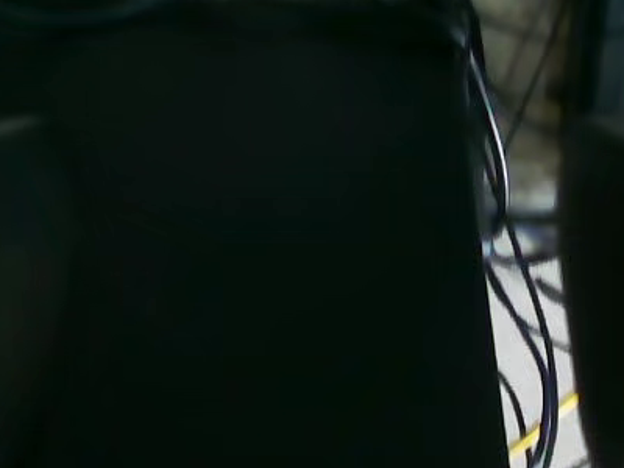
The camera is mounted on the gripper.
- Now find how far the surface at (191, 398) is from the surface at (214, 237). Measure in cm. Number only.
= 10.0
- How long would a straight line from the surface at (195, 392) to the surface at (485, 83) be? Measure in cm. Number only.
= 40.5
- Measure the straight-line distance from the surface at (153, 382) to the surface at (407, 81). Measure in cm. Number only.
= 27.2
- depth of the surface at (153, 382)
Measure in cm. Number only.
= 33.1
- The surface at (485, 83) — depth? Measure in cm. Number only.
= 64.4
